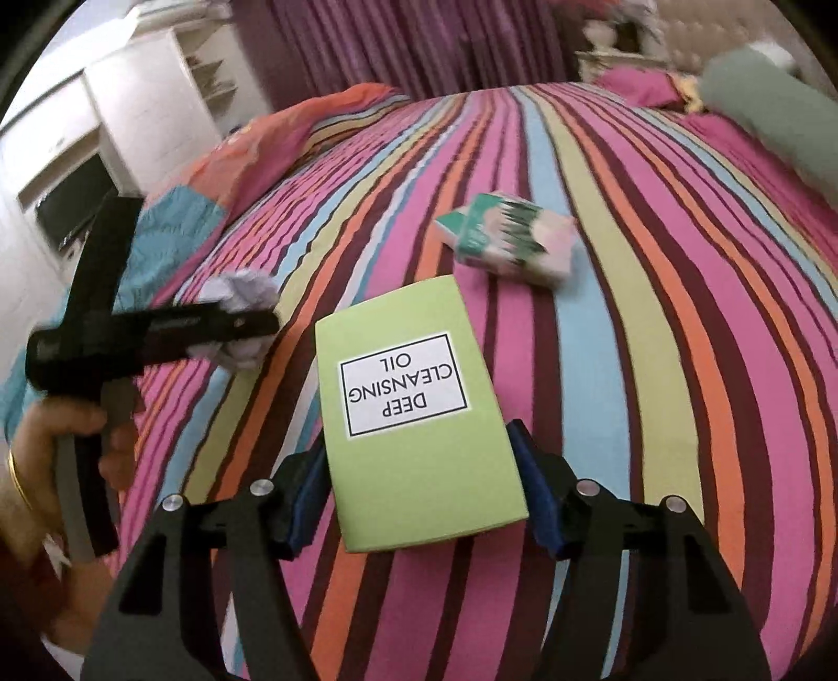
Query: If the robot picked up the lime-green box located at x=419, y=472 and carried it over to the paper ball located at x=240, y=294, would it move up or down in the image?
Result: up
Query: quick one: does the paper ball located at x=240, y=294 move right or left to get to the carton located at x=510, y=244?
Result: right
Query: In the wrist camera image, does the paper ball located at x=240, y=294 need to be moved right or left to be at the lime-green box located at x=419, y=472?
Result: right
